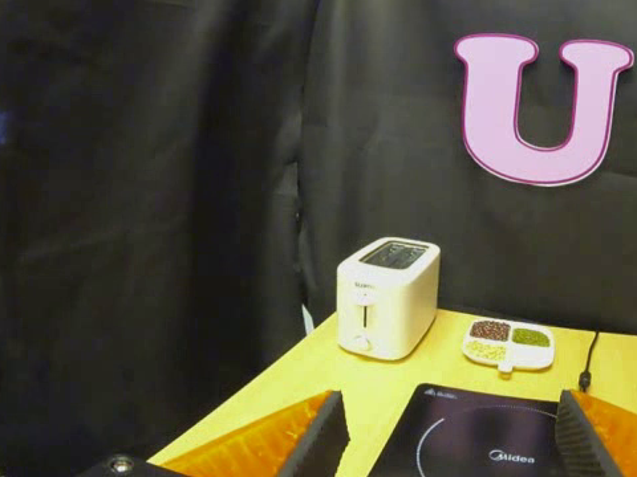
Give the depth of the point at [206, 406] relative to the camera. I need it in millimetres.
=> 829 millimetres
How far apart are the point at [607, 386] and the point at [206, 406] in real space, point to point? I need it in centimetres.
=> 76.3 centimetres
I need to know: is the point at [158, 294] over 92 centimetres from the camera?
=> no
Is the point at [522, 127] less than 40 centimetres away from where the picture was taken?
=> no
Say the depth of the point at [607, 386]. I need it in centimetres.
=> 50.1 centimetres
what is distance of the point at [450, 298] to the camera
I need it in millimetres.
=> 820 millimetres
